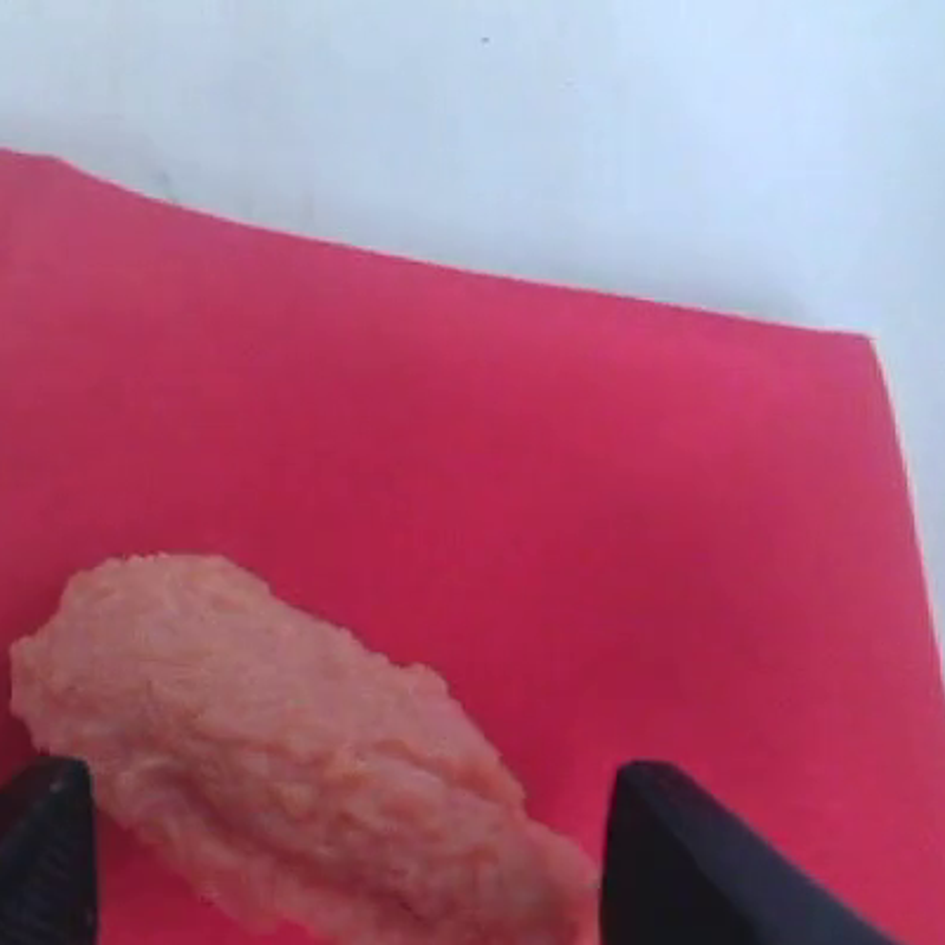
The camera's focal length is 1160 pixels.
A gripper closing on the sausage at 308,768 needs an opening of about 33mm.
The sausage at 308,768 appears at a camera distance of 120mm.
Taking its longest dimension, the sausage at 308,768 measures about 70mm.
